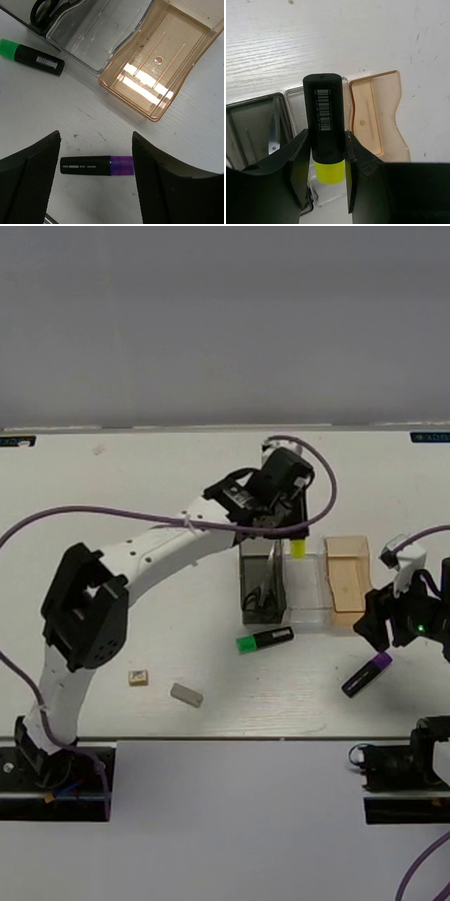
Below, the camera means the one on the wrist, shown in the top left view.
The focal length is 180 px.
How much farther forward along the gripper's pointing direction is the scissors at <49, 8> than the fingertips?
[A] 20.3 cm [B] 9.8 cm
[A]
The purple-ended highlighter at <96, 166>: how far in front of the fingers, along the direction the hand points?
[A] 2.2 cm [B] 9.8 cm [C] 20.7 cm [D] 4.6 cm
[A]
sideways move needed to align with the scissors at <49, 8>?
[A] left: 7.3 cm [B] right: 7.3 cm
[A]
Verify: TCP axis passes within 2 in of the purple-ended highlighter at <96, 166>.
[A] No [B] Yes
[A]
